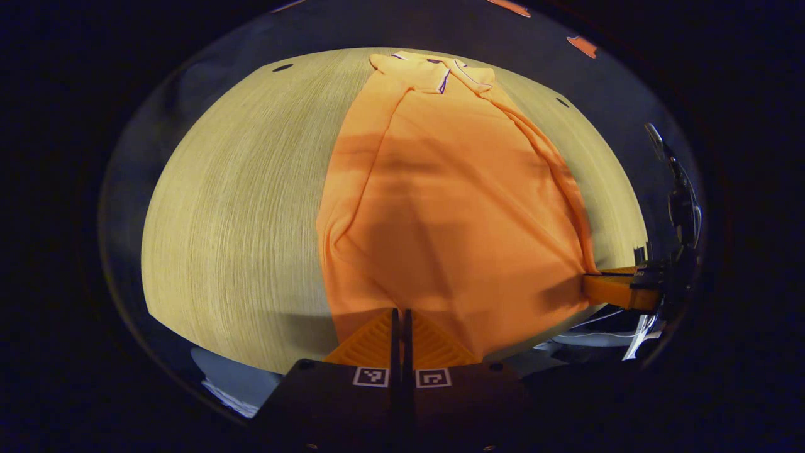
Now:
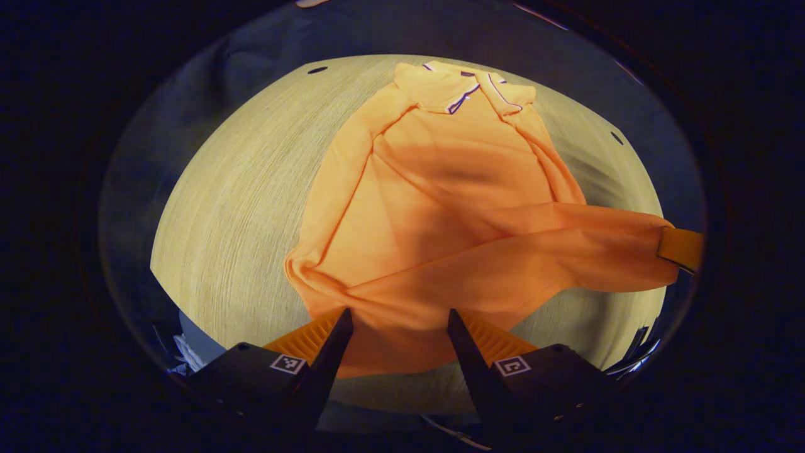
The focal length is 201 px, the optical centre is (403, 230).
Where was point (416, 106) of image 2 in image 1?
[412, 88]
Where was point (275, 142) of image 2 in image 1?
[277, 127]
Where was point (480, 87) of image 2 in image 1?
[451, 71]
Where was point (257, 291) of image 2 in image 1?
[318, 276]
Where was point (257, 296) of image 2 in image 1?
[320, 282]
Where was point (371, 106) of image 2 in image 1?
[369, 89]
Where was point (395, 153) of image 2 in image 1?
[413, 125]
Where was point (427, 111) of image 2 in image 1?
[421, 91]
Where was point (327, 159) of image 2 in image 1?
[353, 133]
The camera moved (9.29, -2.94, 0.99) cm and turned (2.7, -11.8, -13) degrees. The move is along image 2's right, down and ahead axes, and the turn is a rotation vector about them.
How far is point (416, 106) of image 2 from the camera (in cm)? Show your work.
Match in image 1: (412, 88)
Lens distortion: too large to triangulate
Estimated depth ≈ 22.1 cm
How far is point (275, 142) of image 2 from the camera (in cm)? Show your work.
Match in image 1: (277, 127)
Lens distortion: too large to triangulate
Estimated depth ≈ 21.0 cm
